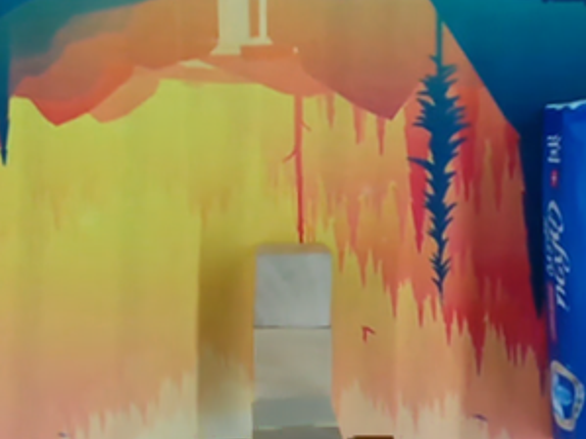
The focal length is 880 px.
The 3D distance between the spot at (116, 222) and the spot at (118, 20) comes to 79 millimeters.
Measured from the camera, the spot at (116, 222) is 355 millimeters away.
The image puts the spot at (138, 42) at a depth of 349 millimeters.
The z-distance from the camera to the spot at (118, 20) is 348 millimeters.
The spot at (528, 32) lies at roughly 357 millimeters from the camera.
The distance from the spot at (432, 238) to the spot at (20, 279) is 167 millimeters.
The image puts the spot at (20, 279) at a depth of 356 millimeters.
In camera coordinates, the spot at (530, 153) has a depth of 362 millimeters.
